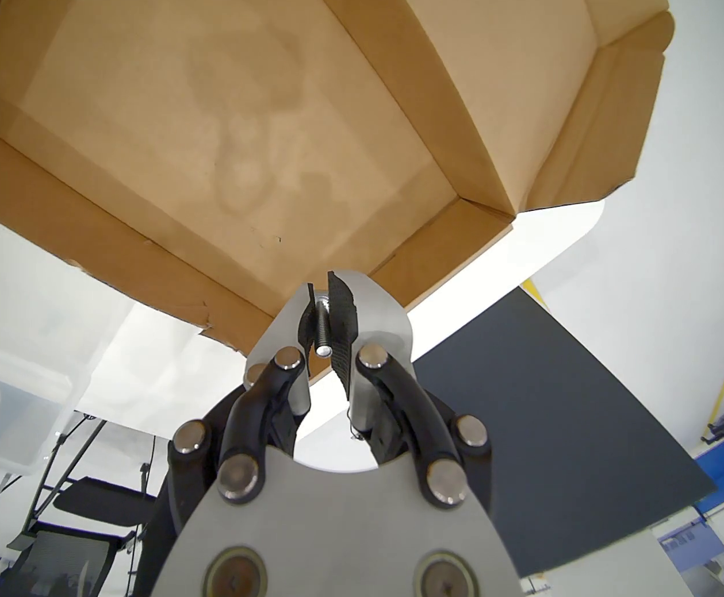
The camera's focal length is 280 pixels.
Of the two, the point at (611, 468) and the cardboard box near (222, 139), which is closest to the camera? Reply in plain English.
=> the cardboard box near (222, 139)
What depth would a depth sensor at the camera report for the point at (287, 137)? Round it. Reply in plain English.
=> The point at (287, 137) sits about 7 inches away.
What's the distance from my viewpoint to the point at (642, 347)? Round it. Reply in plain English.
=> It's roughly 58 inches from the lens.
